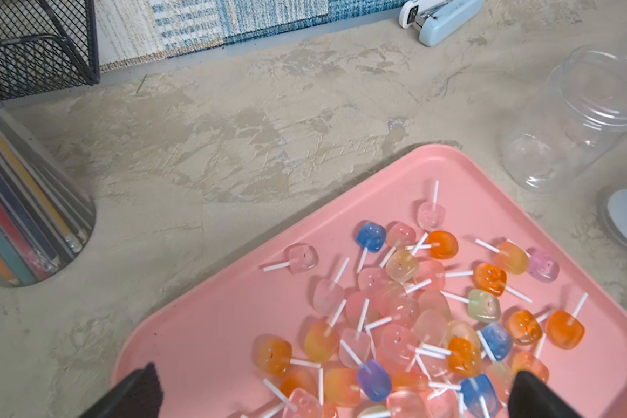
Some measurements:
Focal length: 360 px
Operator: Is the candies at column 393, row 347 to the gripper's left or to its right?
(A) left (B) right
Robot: B
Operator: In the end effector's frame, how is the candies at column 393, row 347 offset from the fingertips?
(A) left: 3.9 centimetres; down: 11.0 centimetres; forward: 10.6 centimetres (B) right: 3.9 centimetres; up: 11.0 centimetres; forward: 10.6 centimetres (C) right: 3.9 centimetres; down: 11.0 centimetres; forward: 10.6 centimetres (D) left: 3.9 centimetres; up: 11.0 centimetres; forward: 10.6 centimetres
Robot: C
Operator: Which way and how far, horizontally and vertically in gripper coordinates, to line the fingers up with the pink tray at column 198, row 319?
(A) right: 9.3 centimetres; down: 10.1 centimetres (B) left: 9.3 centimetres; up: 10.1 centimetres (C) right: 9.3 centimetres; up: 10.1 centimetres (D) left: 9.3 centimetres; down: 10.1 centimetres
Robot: D
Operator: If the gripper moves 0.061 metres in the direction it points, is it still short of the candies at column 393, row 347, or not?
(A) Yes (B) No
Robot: A
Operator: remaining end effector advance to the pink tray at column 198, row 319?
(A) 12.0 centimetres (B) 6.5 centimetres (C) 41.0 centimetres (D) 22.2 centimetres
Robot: A
